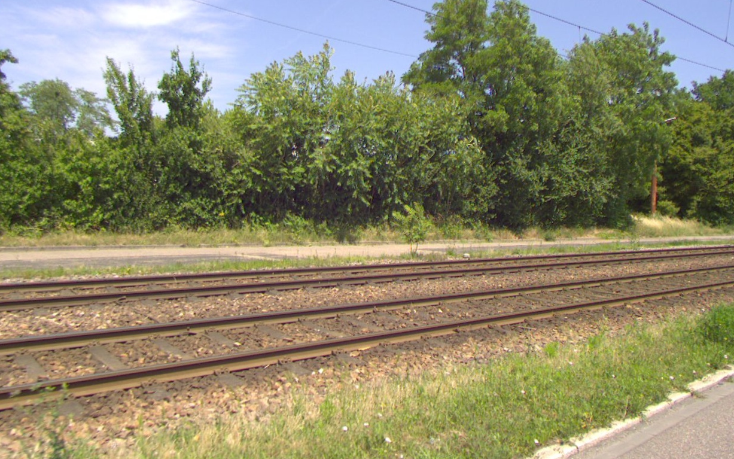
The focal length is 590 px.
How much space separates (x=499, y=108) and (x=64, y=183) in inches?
747

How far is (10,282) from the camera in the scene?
903cm

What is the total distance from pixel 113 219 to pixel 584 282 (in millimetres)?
12809

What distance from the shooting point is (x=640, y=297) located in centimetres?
1058

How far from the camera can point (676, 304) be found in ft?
33.8

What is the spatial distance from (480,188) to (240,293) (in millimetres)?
20984

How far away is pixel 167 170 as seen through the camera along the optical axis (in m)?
18.0

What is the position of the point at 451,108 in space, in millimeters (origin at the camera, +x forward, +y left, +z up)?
(25902, -3639, 5018)

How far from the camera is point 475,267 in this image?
49.3ft

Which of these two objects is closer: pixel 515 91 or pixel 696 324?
pixel 696 324

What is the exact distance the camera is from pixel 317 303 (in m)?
8.66

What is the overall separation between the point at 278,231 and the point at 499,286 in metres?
10.5

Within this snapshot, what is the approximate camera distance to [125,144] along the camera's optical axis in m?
17.6

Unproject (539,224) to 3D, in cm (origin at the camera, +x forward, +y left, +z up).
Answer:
(3260, -916, 28)

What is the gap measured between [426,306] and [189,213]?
39.4ft

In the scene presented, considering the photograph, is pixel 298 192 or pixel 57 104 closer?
pixel 298 192

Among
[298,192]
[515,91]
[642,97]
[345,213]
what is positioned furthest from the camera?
[642,97]

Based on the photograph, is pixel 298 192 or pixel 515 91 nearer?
pixel 298 192

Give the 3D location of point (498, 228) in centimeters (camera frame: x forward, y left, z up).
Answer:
(2982, -639, 4)

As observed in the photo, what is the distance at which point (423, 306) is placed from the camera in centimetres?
882

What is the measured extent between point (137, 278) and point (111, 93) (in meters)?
9.27

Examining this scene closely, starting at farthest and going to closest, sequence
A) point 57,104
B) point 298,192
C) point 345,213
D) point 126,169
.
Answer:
point 57,104 → point 345,213 → point 298,192 → point 126,169

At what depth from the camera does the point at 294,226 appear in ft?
69.3
